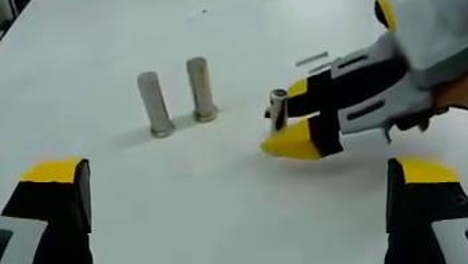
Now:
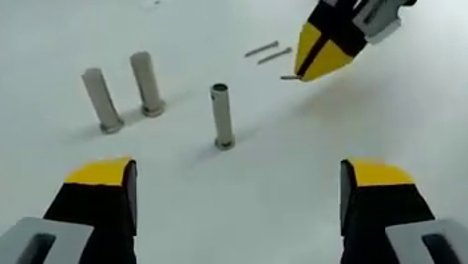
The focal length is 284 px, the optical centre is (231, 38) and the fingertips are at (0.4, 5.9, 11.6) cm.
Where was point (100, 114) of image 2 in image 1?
[152, 118]
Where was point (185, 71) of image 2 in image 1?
[237, 78]
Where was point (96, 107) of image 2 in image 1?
[149, 111]
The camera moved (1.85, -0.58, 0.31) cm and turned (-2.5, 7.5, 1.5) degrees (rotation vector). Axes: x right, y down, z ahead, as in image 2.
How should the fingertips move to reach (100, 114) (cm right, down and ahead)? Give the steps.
Match in image 1: (152, 118)
Lens distortion: too large to triangulate
Depth ≈ 23.9 cm
Right of the camera ≈ -12.2 cm
Down from the camera ≈ 7.1 cm
From the fingertips = (right, down, depth) − fingertips = (-12.2, 7.1, 23.9) − (0.4, 5.9, 11.6) = (-12.6, 1.2, 12.3) cm
Is that point where the fingertips would close? no
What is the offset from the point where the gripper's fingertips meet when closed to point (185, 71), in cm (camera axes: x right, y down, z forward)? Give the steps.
Match in image 1: (237, 78)
Lens distortion: small
With the camera's turn undone = (237, 78) rotated by (2.5, -7.5, -1.5) degrees = (201, 66)
Parallax in x = 201 − 185 = 16 px
Pixels from centre = 201 − 231 = -30 px
Depth = (focal length × move right − pixels from centre × move ahead) ÷ parallax = (284 × 1.85 − (-30) × 0.31) ÷ 16 = (525.4 − (-9.3)) ÷ 16 = 534.7 ÷ 16 = 33.4 cm
Right of the camera ≈ -5.6 cm
Down from the camera ≈ 3.9 cm
From the fingertips = (right, down, depth) − fingertips = (-5.6, 3.9, 33.4) − (0.4, 5.9, 11.6) = (-6.0, -2.0, 21.8) cm
Is that point where the fingertips would close? no
